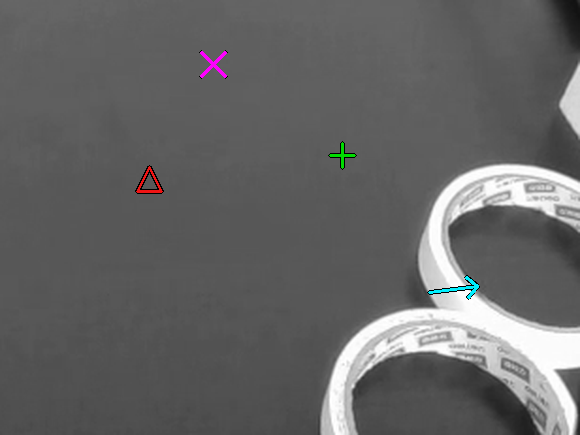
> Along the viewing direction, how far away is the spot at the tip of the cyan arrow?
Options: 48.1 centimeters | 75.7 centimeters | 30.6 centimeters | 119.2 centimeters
48.1 centimeters
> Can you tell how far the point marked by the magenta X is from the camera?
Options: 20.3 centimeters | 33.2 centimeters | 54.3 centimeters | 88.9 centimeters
54.3 centimeters
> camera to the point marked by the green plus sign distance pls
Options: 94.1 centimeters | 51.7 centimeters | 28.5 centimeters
51.7 centimeters
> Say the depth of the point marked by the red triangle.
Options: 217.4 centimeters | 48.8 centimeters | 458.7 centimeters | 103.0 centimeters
48.8 centimeters
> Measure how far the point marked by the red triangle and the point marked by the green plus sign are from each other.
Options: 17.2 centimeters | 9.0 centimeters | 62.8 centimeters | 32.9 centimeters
9.0 centimeters
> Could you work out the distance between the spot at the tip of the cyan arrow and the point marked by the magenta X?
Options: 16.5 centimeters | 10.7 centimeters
16.5 centimeters
